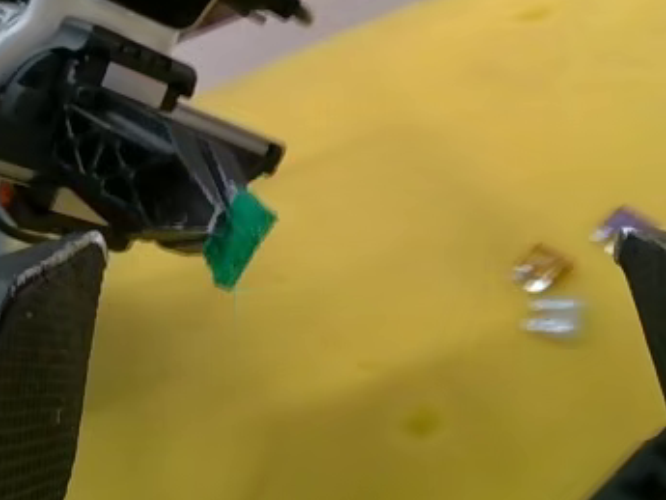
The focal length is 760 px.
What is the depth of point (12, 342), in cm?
7.1
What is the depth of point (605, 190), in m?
0.331
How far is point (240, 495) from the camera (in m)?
0.270
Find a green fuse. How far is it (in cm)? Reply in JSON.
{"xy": [246, 224], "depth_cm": 14.3}
